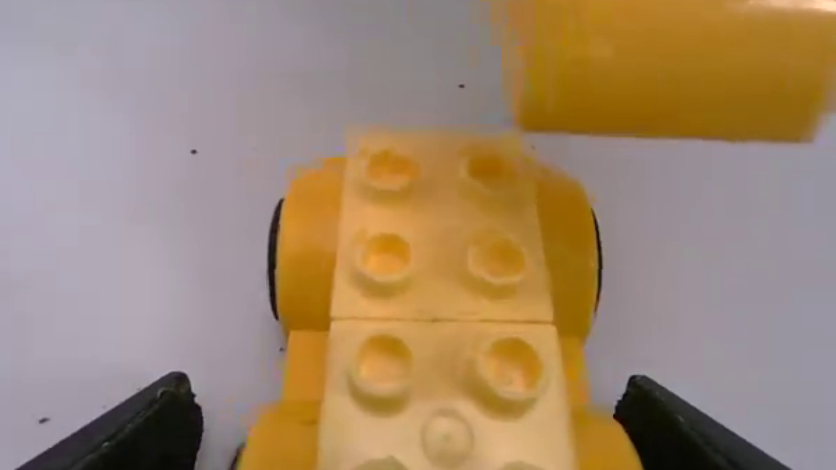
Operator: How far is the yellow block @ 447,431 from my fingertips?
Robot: Approximately 0.028 meters.
